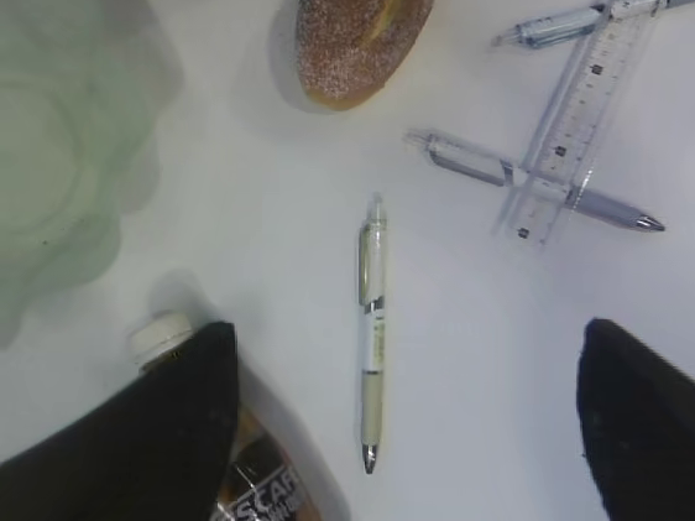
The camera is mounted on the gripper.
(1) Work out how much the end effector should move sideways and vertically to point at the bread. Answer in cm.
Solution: Left by 2 centimeters, up by 6 centimeters
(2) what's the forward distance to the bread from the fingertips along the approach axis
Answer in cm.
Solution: 21 centimeters
